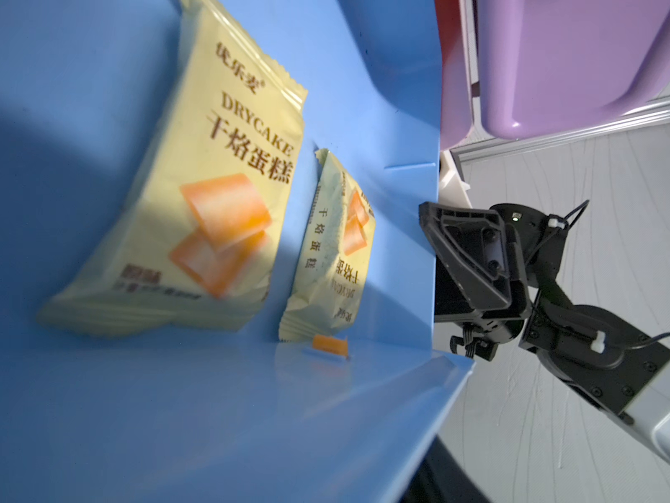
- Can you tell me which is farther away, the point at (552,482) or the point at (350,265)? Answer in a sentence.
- The point at (552,482) is farther.
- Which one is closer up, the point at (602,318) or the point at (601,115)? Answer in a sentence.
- The point at (601,115) sits closer.
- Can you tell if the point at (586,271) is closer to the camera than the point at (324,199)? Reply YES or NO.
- NO.
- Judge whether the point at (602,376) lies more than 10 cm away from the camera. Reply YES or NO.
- YES.
